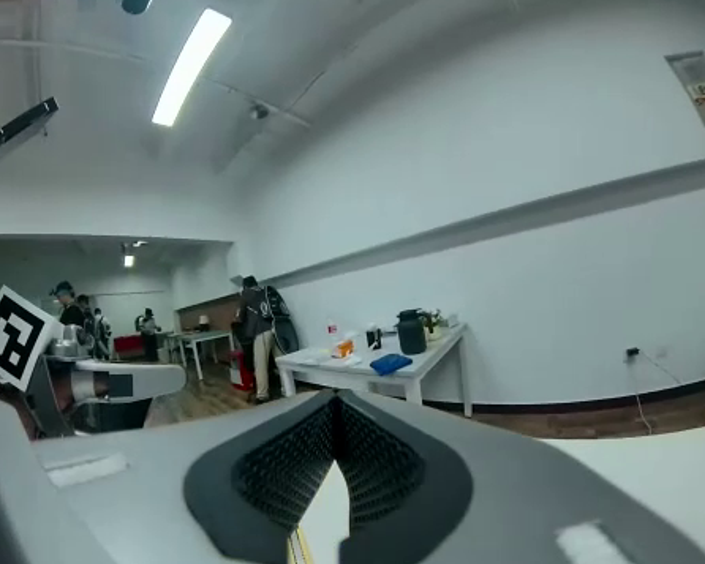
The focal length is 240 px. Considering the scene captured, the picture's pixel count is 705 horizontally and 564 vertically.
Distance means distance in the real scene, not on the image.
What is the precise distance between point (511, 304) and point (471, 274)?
1.115ft

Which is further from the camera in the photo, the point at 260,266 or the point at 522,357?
the point at 260,266

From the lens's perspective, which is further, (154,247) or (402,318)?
(154,247)

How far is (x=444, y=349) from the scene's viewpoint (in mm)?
1258

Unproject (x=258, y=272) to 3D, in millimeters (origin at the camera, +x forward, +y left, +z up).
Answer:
(3157, 1297, 130)

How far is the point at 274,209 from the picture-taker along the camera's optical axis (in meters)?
2.832

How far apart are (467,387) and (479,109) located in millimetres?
1991

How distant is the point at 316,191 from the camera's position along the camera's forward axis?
92.85 inches

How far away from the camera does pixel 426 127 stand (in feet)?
5.263

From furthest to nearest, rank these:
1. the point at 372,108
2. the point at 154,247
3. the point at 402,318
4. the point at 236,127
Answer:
1. the point at 154,247
2. the point at 236,127
3. the point at 372,108
4. the point at 402,318

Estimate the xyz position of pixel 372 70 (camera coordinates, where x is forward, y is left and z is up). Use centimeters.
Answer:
(180.6, -20.0, 199.3)

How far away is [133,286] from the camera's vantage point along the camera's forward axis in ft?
15.379

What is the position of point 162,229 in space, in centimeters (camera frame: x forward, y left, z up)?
(251.7, 242.5, 66.3)

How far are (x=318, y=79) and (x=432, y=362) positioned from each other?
2.576 metres

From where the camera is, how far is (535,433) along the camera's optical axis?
1.152 metres

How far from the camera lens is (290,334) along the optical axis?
8.677ft

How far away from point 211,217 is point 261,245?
88.8 cm

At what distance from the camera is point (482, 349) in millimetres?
1574

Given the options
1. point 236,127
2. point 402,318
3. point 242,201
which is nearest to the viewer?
point 402,318

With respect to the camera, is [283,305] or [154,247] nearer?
[283,305]

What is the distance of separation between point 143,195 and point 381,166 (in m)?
2.924

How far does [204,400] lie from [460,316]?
3033 millimetres

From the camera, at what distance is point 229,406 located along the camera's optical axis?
235.7 centimetres
